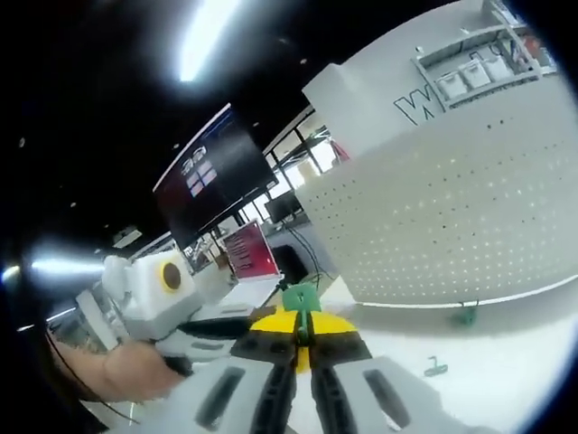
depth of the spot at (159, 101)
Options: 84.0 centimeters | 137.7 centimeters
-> 137.7 centimeters
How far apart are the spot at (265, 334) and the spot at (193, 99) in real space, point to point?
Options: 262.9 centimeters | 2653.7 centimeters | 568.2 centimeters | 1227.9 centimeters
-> 262.9 centimeters
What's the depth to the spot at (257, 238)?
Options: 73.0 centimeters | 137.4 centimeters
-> 73.0 centimeters
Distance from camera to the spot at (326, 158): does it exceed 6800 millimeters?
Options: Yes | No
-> No
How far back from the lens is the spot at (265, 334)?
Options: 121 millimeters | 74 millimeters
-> 74 millimeters
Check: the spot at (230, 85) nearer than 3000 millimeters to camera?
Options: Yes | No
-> Yes
